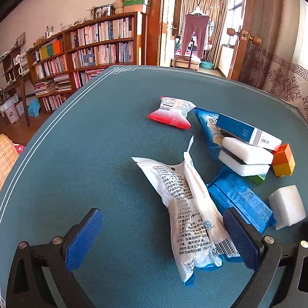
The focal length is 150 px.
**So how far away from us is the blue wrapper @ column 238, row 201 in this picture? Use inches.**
4.9 in

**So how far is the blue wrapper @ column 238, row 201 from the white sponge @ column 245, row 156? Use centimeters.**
4.6 cm

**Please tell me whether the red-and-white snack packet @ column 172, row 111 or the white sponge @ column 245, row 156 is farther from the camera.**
the red-and-white snack packet

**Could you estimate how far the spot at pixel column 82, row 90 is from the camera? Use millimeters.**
337 mm

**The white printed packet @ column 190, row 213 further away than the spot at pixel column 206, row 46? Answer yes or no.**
no

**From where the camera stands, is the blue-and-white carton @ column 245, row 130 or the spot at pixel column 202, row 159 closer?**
the blue-and-white carton @ column 245, row 130

